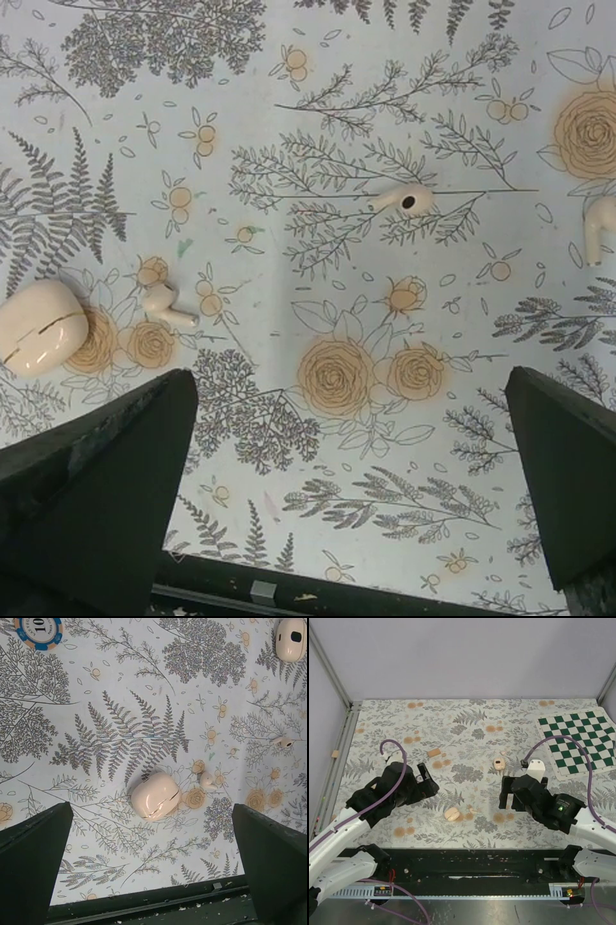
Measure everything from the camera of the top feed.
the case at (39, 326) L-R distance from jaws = left 17 centimeters
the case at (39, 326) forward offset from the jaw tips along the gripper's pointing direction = 10 centimeters
